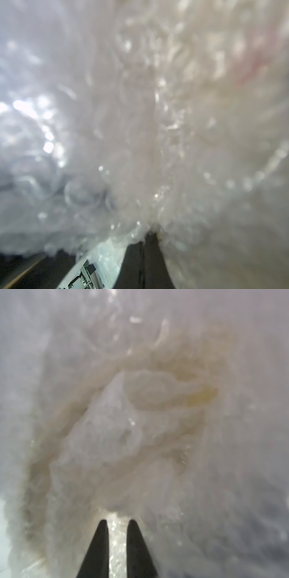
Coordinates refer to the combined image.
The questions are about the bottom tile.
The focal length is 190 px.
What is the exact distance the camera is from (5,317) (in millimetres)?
57

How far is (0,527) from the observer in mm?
96

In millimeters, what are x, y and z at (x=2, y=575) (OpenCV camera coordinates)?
(-86, 81, 113)

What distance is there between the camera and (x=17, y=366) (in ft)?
0.211

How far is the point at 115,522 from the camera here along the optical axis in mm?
96

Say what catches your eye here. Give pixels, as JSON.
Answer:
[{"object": "pale yellowish plate", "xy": [177, 371]}]

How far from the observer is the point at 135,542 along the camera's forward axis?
0.080 meters

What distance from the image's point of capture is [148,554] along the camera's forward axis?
0.074 meters

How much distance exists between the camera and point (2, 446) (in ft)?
0.251

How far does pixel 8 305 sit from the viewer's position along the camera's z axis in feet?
0.183

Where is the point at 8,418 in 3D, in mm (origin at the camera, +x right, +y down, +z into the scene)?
(-55, -6, 72)
